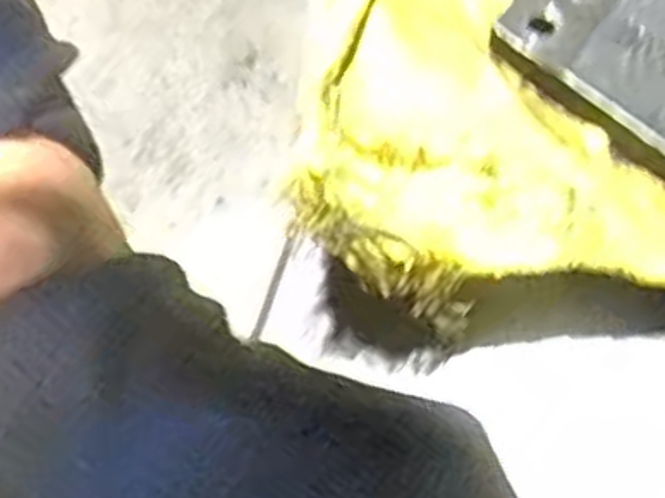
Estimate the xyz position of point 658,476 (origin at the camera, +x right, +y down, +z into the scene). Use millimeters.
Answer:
(132, 92, 430)

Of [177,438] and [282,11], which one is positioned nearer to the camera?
[177,438]

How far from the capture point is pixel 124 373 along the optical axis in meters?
0.210

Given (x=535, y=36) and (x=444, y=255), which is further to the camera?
(x=535, y=36)

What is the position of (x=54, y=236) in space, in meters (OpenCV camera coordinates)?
(-0.057, -0.003, 0.228)

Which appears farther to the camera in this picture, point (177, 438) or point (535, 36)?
point (535, 36)

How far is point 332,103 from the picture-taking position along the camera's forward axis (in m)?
0.399

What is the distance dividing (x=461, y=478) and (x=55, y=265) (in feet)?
0.304

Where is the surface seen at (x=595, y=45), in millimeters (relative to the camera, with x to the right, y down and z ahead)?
(112, -87, 444)

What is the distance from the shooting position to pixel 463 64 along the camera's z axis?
1.468ft

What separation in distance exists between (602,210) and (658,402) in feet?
0.299

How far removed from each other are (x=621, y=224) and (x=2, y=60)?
242mm

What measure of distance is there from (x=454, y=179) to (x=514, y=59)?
9.5 centimetres

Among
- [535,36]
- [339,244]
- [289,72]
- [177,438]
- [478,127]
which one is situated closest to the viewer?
[177,438]

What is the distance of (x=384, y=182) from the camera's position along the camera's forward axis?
1.287ft

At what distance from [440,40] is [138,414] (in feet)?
0.943

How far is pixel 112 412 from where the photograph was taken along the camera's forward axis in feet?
0.674

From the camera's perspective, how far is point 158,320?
0.731 ft

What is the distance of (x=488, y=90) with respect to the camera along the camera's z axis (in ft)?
1.437

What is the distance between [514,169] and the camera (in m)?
0.397

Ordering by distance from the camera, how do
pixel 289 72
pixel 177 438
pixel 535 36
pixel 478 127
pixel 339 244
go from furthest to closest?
pixel 289 72
pixel 535 36
pixel 478 127
pixel 339 244
pixel 177 438

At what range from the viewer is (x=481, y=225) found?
38.7cm
